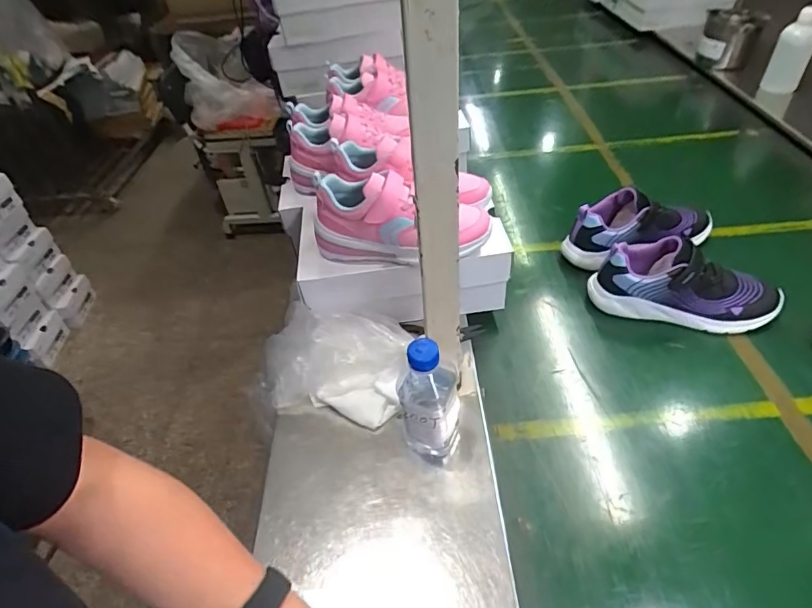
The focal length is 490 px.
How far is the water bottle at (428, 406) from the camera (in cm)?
54.4
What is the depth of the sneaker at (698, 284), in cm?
71.5
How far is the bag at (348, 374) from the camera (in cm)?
64.6
